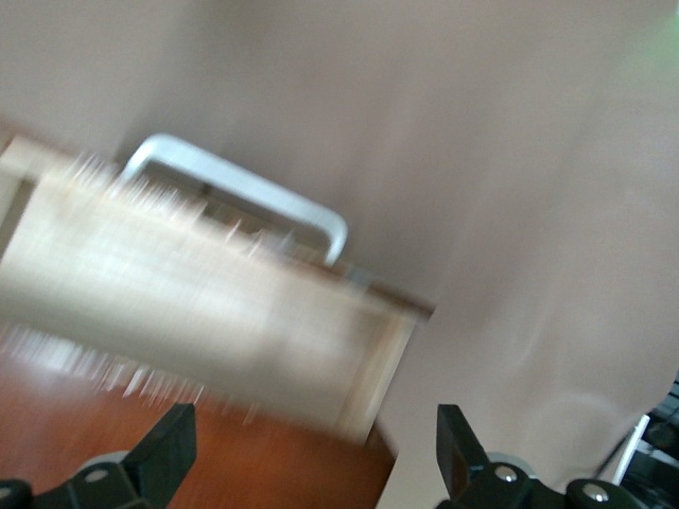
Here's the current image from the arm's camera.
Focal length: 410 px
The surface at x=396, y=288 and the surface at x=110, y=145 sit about 35.3 centimeters from each other.
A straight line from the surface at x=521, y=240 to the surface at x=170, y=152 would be 43.4 centimeters long.
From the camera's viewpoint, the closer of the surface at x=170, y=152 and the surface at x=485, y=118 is the surface at x=170, y=152.
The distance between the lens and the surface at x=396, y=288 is 50.9 centimeters.
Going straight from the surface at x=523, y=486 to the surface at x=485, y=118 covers 49.1 centimeters.
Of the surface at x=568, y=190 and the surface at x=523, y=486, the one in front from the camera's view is the surface at x=523, y=486.
